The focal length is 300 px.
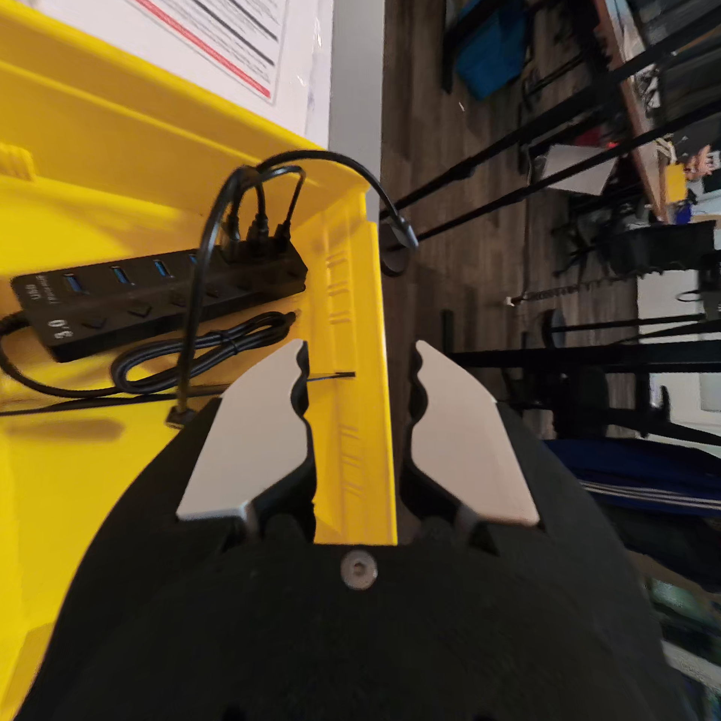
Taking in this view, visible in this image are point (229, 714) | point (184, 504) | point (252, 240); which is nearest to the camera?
point (229, 714)

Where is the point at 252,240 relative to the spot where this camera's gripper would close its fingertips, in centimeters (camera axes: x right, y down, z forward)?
(-7.9, -8.1, 7.7)

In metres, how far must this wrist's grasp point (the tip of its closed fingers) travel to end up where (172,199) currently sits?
0.184

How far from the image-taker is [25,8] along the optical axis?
108 millimetres

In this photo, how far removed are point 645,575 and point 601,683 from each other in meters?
4.467

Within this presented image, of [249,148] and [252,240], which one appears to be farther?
[252,240]

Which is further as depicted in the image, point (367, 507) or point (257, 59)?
point (257, 59)

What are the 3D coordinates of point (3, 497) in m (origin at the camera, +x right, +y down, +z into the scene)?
(-0.195, 0.075, 0.165)

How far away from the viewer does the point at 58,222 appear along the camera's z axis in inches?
7.20

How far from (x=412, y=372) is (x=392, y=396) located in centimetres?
130.9

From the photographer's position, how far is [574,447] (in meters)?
1.371

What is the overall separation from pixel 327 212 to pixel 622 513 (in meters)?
1.800

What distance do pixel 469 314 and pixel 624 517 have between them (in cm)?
120.8

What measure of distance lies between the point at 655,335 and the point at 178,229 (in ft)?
4.098

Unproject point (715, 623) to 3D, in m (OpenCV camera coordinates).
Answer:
(3.125, 2.321, 2.665)

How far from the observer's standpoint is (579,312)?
326.1cm

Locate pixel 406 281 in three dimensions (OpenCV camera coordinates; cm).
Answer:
(23.0, -39.1, 150.2)

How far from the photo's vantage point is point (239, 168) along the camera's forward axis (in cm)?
15.2

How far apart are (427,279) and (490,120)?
1.480 m

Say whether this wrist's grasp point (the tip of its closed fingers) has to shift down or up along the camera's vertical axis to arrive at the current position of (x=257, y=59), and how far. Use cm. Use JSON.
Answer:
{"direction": "up", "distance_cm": 26.2}

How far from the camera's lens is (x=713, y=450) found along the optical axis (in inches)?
111.99

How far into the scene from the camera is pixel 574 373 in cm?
144.6

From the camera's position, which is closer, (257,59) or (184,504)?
(184,504)

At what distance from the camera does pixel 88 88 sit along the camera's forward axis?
0.133m

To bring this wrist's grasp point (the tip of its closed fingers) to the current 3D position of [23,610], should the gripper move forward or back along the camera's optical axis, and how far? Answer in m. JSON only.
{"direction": "forward", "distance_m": 0.023}

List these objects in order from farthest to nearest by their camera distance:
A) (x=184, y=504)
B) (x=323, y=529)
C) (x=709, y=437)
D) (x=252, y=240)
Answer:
(x=709, y=437) > (x=323, y=529) > (x=252, y=240) > (x=184, y=504)

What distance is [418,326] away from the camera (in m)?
1.547
